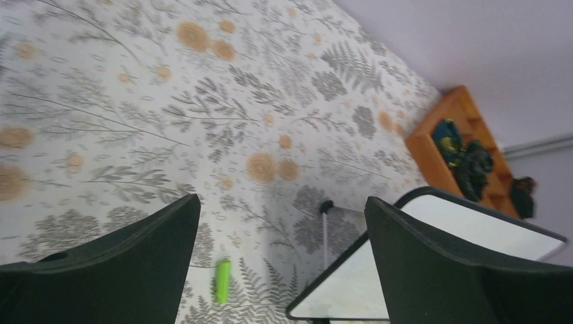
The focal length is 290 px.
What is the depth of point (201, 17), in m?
0.368
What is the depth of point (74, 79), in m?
0.273
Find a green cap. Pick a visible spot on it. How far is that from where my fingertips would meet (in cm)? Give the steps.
Where the fingertips would meet: pixel (283, 201), depth ≈ 14.9 cm
Green cap: pixel (223, 281), depth ≈ 29.9 cm
Ahead = object depth - fingertip depth = 29.9 - 14.9 = 15.0 cm
Right of the fingertips ≈ -6.4 cm
Down from the fingertips ≈ 10.1 cm
Straight-line distance = √(ahead² + right² + down²) = √(15.0² + (-6.4)² + 10.1²) = 19.2 cm
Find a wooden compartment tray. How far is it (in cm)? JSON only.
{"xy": [459, 142], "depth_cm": 56.1}
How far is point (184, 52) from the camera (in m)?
0.343
